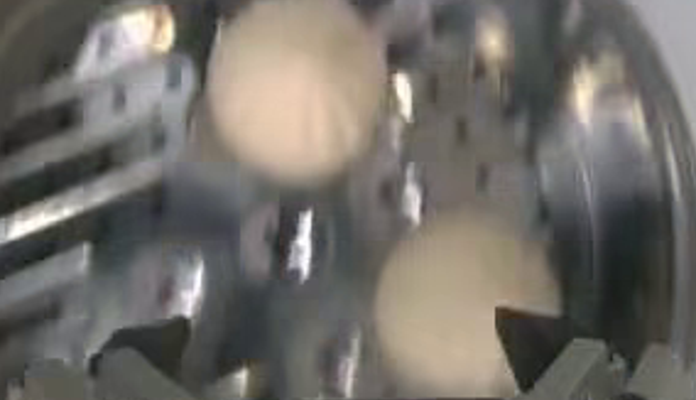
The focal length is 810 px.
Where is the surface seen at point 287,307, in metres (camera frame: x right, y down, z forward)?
(-0.026, 0.045, 0.346)

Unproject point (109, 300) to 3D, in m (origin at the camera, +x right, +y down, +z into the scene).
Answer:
(-0.099, 0.041, 0.333)

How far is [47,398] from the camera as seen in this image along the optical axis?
0.159 m

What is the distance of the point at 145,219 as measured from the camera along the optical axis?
0.340m

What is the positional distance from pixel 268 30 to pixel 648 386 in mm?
203

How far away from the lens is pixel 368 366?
348 millimetres

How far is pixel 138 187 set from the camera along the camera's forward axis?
13.41 inches

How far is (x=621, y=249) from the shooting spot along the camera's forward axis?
329 mm

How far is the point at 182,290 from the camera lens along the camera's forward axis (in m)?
0.339

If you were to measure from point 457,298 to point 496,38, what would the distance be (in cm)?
12.7

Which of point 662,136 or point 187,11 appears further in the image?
point 187,11

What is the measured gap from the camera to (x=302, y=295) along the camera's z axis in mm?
347

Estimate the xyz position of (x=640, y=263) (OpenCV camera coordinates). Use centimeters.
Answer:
(11.2, 2.4, 31.4)

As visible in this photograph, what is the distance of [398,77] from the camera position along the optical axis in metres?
0.365

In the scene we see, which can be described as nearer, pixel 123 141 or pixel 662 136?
pixel 662 136

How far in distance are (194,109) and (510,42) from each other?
146 millimetres

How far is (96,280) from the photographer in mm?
333

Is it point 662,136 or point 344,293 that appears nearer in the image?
point 662,136

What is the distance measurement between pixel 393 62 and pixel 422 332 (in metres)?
0.124

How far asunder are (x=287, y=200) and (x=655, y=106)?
0.499 ft

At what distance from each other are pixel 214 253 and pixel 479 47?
15.2cm
